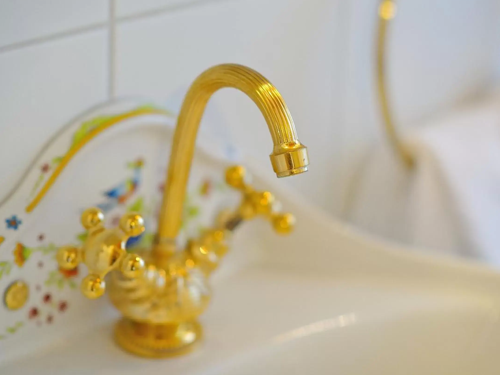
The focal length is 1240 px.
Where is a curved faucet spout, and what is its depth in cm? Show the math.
Location: (188, 133)
Endpoints: (153, 252), (270, 83)
Size in the image = sqrt((270 - 153)^2 + (252 - 83)^2) = 206 px
Actual size: about 11.1 cm
Depth = focal length * actual size / size in the image = 1240 * 11.1 / 206 = 66.8 cm
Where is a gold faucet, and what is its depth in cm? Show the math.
Location: (187, 269)
Endpoints: (116, 340), (270, 85)
Size in the image = sqrt((270 - 116)^2 + (340 - 85)^2) = 298 px
Actual size: about 17.4 cm
Depth = focal length * actual size / size in the image = 1240 * 17.4 / 298 = 72.4 cm
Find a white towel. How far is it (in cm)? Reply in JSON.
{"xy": [488, 179], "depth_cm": 96.0}
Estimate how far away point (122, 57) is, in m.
0.741
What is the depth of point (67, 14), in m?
0.705
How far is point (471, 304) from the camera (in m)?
0.815
